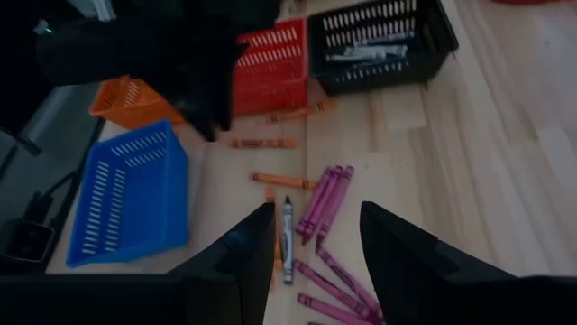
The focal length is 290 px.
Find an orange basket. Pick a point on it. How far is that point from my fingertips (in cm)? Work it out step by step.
Where the fingertips would meet: pixel (319, 213), depth ≈ 10.9 cm
Orange basket: pixel (131, 109), depth ≈ 39.3 cm
Ahead = object depth - fingertip depth = 39.3 - 10.9 = 28.4 cm
Right of the fingertips ≈ -22.7 cm
Down from the fingertips ≈ -9.0 cm
Total distance = sqrt(ahead^2 + right^2 + down^2) = sqrt(28.4^2 + (-22.7)^2 + (-9.0)^2) = 37.5 cm
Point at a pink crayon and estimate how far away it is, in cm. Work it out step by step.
Location: (339, 192)
Opposite edges: (317, 244), (350, 166)
Size in pixels = sqrt((350 - 317)^2 + (244 - 166)^2) = 85 px
Physical size ≈ 8.9 cm
Distance = focal length * physical size / size in pixels = 290 * 8.9 / 85 = 30.4 cm
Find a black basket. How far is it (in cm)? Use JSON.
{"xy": [370, 21], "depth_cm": 37.8}
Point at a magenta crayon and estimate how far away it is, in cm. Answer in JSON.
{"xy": [365, 298], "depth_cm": 25.1}
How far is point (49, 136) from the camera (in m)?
1.865
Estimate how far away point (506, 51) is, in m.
0.339
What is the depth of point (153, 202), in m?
0.361
